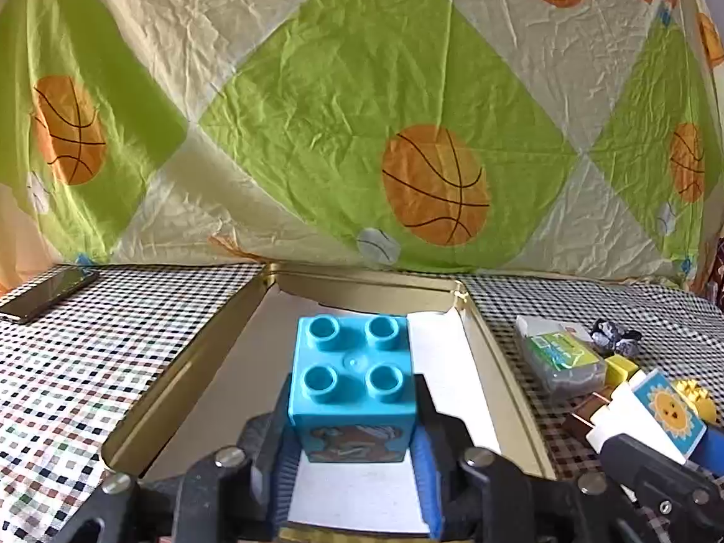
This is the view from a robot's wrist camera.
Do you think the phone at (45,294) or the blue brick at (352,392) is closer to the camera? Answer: the blue brick
